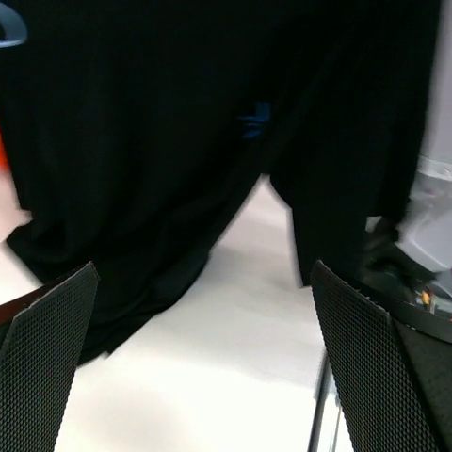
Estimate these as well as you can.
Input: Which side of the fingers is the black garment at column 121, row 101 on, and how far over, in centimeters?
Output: Estimate: 8.0 cm to the left.
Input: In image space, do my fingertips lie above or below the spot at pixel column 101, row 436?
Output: The fingertips appear above the spot at pixel column 101, row 436 in the frame.
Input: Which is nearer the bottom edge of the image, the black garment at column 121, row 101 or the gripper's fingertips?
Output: The gripper's fingertips are nearer the bottom of the image than the black garment at column 121, row 101.
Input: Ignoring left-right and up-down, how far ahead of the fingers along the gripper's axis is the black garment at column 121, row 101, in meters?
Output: Close to 0.238 m.
